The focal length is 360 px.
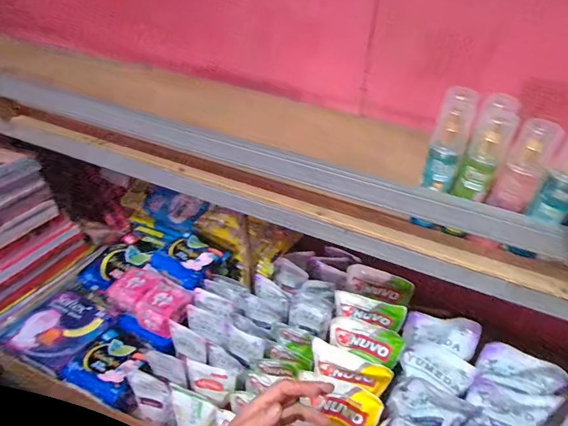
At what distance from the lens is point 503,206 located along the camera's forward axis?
38.6 centimetres

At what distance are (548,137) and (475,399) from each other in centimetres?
45.2

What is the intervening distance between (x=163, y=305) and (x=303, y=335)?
275 mm

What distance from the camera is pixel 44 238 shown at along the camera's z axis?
0.827 meters

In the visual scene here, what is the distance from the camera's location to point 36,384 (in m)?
0.780

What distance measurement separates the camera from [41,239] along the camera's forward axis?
824 millimetres

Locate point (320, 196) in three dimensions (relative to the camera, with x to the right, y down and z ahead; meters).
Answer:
(0.050, -0.022, 0.475)

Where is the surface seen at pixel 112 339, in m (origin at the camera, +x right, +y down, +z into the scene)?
(-0.324, 0.241, 0.736)

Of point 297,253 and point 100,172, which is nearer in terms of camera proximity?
point 297,253

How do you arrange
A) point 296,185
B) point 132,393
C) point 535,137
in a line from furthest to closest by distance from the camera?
point 132,393, point 296,185, point 535,137

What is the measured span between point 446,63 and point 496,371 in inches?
21.69

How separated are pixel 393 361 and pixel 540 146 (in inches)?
17.11

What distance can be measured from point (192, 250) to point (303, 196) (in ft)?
1.258

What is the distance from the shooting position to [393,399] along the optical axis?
0.579 meters

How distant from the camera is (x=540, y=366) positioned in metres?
0.561

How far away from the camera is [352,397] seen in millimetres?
539

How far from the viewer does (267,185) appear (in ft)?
1.567

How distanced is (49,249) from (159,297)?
11.71 inches

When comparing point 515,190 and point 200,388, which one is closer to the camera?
point 515,190

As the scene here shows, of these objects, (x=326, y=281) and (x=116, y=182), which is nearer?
(x=326, y=281)

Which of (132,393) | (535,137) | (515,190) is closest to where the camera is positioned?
(535,137)

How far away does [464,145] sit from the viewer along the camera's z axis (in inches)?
14.90

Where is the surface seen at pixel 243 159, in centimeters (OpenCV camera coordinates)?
(-4.8, -6.6, 45.3)
